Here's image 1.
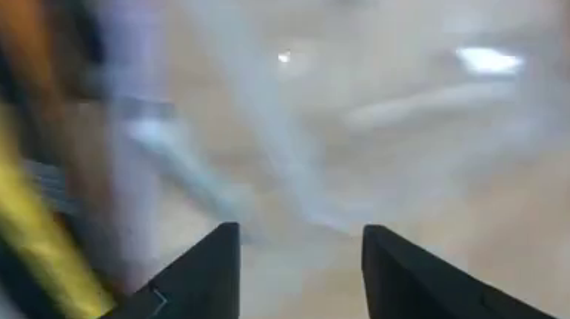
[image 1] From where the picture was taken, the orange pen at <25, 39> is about 16.9 cm away.
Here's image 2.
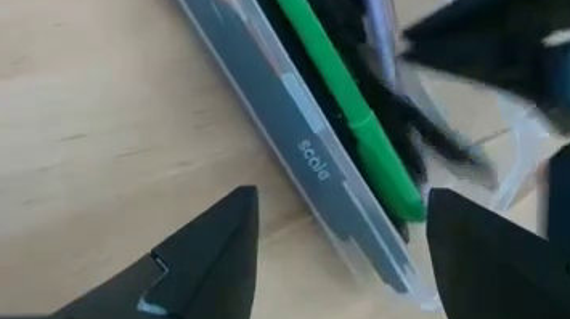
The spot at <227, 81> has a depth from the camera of 20.6 cm.
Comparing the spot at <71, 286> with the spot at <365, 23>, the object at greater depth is the spot at <365, 23>.
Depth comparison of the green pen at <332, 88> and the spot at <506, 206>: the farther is the spot at <506, 206>.
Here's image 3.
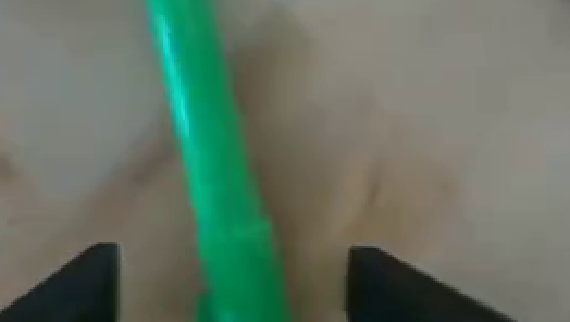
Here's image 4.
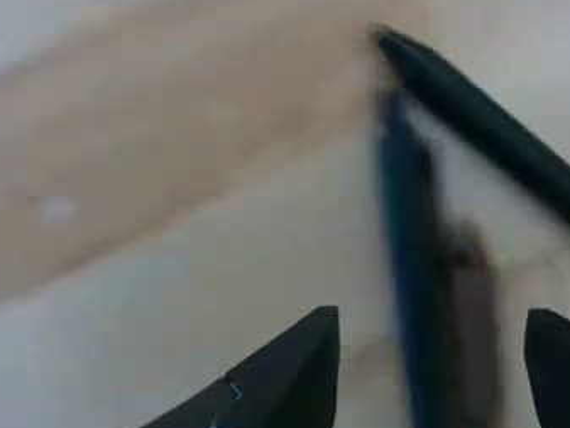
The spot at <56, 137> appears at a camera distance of 12.4 cm.
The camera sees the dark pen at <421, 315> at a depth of 11.9 cm.
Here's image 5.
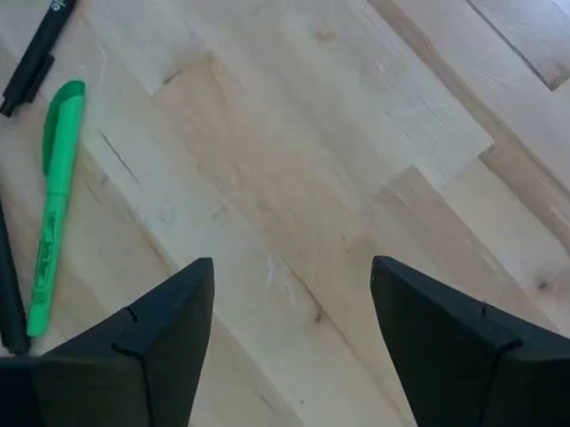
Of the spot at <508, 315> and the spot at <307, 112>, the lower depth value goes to the spot at <508, 315>.
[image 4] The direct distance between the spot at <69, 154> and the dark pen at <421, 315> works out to 8.2 cm.
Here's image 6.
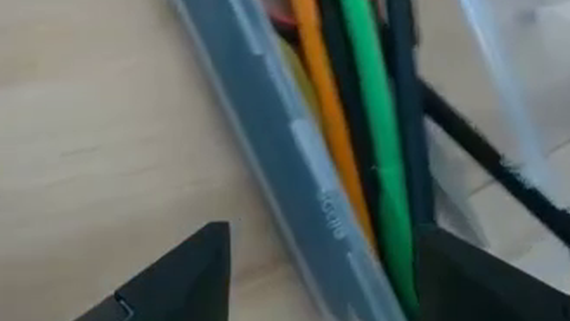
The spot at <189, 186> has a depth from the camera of 18.5 cm.
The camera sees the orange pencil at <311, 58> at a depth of 20.3 cm.
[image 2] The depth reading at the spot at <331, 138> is 19.1 cm.
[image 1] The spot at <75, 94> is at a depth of 18.1 cm.
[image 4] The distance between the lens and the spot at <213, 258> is 12.4 cm.
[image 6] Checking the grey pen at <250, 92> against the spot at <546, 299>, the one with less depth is the spot at <546, 299>.
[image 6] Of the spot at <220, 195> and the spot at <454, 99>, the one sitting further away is the spot at <454, 99>.
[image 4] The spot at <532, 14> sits 11.5 cm from the camera.
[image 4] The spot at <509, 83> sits 11.7 cm from the camera.
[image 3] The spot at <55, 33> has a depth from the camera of 11.0 cm.
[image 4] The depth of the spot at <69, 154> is 12.4 cm.
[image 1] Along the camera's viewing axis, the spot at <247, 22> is 23.4 cm out.
